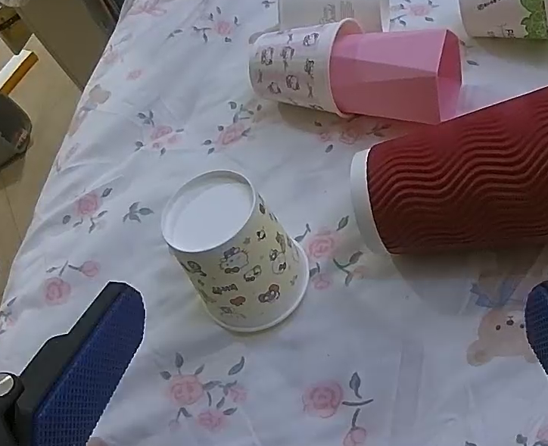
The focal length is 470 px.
**How far into the scene is the spot at (346, 156), counting from the camera (centimeters)?**
31.6 centimeters

**I'm trying to tell which is farther from the camera, the spot at (82, 255) or the spot at (82, 169).**
the spot at (82, 169)

**Find the real distance, not the image one, between the spot at (312, 157) and the spot at (82, 169). (in centimeters)**
20.7 centimeters

